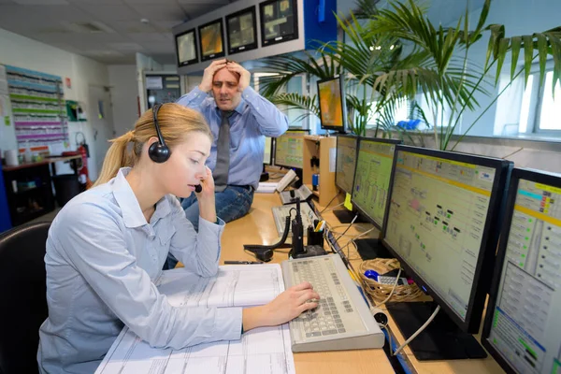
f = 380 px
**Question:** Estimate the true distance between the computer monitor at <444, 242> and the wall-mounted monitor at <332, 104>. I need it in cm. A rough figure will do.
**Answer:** about 138 cm

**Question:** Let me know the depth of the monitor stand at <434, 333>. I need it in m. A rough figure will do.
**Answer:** about 0.84 m

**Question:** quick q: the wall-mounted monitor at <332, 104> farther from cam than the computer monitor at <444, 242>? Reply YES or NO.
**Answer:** YES

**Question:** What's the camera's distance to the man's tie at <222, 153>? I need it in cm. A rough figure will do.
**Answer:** about 188 cm

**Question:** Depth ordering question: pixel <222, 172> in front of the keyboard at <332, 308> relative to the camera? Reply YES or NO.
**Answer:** NO

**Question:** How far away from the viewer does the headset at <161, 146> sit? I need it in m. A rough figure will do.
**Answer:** about 0.96 m

